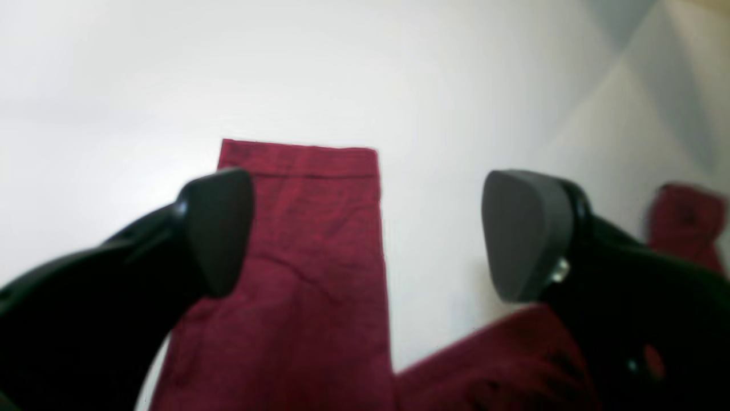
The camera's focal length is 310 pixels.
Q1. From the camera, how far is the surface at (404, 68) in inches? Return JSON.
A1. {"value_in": 9.2}

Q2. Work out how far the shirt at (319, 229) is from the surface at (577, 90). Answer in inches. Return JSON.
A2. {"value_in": 10.1}

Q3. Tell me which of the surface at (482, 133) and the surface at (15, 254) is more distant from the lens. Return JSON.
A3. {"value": "surface at (482, 133)"}

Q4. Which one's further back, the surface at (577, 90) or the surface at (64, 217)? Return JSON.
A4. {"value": "surface at (577, 90)"}

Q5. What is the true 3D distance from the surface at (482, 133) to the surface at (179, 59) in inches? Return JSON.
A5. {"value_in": 8.4}

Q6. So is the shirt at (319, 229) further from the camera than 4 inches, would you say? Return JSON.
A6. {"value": true}

